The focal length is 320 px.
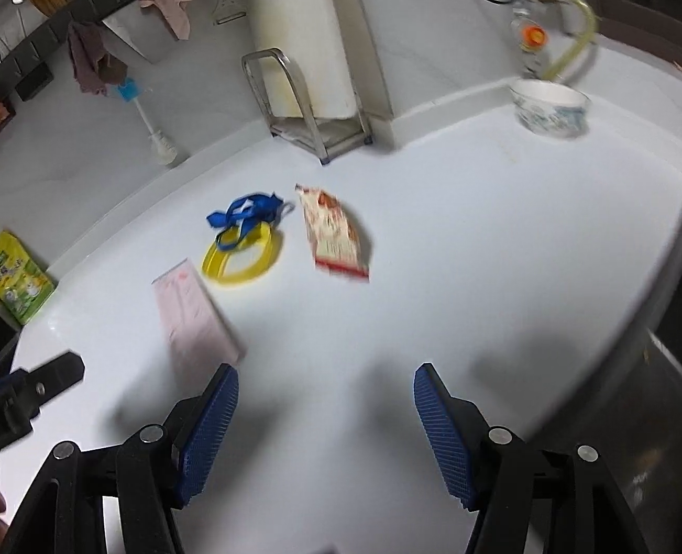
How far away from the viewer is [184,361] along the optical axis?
9.67 inches

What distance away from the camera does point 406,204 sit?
1.007ft

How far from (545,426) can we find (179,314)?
31.6 cm

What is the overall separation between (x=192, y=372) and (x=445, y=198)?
0.279 meters

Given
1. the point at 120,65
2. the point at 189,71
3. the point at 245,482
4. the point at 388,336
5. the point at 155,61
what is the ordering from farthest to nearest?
the point at 189,71 → the point at 155,61 → the point at 120,65 → the point at 388,336 → the point at 245,482

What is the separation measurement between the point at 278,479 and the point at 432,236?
0.222 metres

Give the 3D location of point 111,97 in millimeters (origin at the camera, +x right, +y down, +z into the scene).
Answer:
(-372, -307, 371)

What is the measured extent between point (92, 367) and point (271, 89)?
47.0cm

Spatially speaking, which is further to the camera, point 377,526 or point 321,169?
point 321,169

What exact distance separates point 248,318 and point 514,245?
22.9 centimetres

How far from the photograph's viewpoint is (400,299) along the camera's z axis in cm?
23.4

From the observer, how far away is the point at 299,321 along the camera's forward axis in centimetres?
24.5

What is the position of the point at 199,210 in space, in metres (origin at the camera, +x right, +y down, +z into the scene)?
(-0.204, -0.098, 0.429)

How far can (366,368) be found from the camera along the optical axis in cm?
20.4

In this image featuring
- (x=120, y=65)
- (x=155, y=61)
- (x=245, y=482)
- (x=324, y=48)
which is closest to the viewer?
(x=245, y=482)

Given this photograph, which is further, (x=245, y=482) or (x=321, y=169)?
(x=321, y=169)

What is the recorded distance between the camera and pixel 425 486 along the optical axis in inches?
5.66

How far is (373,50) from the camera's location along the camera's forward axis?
1.017 feet

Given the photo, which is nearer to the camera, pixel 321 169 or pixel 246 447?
pixel 246 447

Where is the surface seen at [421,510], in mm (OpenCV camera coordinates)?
(45, 123, 135)

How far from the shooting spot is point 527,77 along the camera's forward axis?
14.94 inches

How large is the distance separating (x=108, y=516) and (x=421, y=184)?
43.4 cm

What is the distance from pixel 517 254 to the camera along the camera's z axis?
23.2 cm
